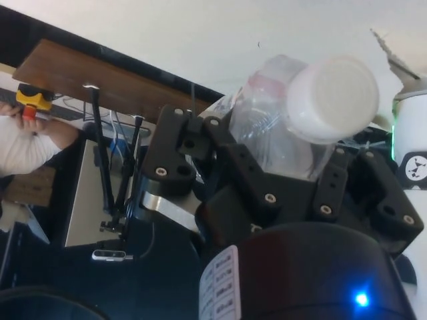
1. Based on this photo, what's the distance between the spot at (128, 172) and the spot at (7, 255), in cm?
327 cm
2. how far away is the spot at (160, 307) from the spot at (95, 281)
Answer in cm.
72 cm
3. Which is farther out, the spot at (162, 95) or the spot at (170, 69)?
the spot at (162, 95)
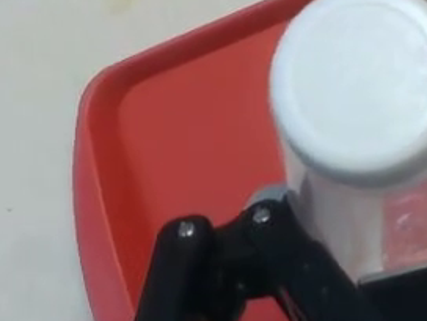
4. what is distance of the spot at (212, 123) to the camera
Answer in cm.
52 cm
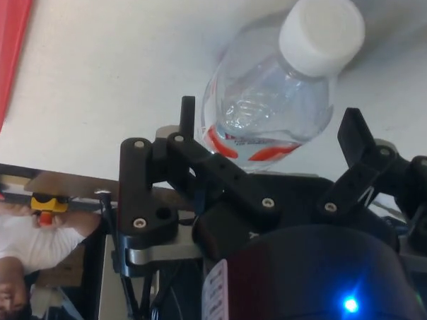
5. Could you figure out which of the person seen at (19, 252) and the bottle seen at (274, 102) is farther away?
the person
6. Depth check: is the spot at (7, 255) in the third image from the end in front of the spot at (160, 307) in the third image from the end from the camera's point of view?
nope
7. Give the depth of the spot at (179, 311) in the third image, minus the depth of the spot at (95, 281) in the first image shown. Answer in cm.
-161 cm
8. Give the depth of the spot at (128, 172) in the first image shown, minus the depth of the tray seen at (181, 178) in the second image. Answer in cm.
68 cm
